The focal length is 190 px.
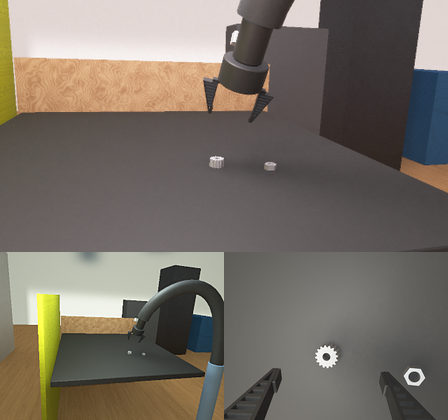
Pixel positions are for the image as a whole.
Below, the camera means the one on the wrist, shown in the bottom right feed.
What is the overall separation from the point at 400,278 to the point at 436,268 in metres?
0.037

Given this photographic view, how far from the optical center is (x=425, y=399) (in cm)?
21.5

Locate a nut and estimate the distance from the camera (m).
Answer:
[416,380], 0.208 m

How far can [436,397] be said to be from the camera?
0.697 ft

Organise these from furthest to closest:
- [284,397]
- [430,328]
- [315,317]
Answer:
[284,397]
[315,317]
[430,328]

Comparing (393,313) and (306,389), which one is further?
(306,389)

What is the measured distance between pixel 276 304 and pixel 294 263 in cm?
5.4

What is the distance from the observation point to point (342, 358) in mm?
227

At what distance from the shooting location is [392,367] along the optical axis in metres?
0.217

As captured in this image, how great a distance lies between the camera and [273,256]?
0.225 meters

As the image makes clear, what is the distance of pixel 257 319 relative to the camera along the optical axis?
0.241 metres

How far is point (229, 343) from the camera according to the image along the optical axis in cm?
25.4

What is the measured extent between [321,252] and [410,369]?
0.165 meters

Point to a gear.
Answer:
[325, 359]

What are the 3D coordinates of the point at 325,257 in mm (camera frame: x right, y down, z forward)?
(-12, -90, 214)

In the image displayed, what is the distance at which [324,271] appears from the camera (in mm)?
216

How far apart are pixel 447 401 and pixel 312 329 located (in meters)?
0.177

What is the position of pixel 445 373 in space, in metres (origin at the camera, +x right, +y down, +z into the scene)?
(0.122, 0.042, 0.207)

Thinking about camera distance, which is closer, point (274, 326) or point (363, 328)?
point (363, 328)
